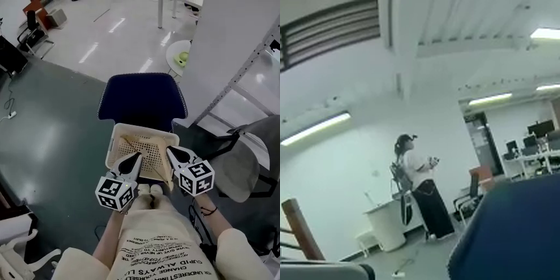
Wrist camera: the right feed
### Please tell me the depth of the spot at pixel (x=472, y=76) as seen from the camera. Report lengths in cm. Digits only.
425.3

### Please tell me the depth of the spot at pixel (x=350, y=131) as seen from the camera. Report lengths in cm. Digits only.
391.2

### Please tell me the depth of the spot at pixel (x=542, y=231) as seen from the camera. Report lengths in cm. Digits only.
26.9

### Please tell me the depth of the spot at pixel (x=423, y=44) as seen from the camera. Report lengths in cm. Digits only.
287.6

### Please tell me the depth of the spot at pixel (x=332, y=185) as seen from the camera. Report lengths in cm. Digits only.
367.8

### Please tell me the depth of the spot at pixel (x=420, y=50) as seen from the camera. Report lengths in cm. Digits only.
285.2

